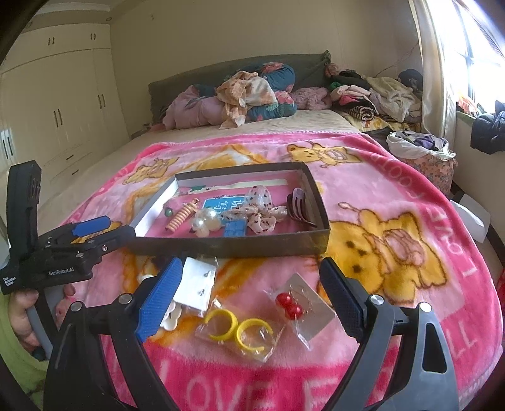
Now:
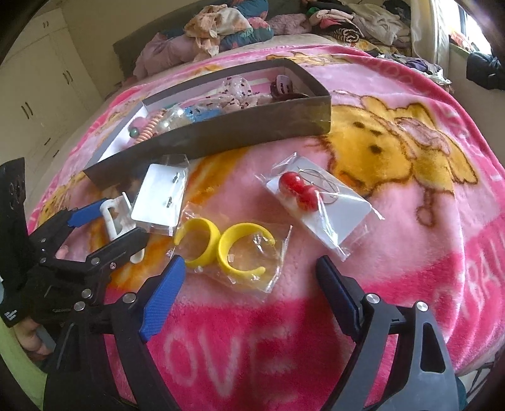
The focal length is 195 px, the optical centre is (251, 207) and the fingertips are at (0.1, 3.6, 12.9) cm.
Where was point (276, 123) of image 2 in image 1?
[286, 246]
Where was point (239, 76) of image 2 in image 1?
[263, 185]
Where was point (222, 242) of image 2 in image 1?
[239, 329]
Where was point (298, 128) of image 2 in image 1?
[302, 250]
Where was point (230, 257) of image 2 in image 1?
[242, 337]
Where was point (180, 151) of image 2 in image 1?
[212, 253]
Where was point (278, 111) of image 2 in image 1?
[289, 239]
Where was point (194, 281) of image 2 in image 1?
[216, 348]
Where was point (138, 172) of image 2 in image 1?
[173, 255]
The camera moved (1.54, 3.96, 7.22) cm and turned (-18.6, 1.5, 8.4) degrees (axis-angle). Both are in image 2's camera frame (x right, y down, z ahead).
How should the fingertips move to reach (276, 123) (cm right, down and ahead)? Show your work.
In image 1: (286, 246)
Lens distortion: too large to triangulate
Estimated depth ≈ 16.1 cm
Right of the camera ≈ 2.2 cm
Down from the camera ≈ -7.5 cm
From the fingertips = (right, down, depth) − fingertips = (2.2, -7.5, 16.1) − (0.1, 3.6, 12.9) = (2.1, -11.1, 3.2) cm
Would the fingertips close on that exact spot? no
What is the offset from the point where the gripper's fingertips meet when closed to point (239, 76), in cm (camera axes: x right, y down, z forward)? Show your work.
In image 1: (263, 185)
Lens distortion: too large to triangulate
Estimated depth ≈ 21.5 cm
Right of the camera ≈ -1.6 cm
Down from the camera ≈ -17.3 cm
From the fingertips = (right, down, depth) − fingertips = (-1.6, -17.3, 21.5) − (0.1, 3.6, 12.9) = (-1.7, -20.9, 8.6) cm
Would the fingertips close on that exact spot? no
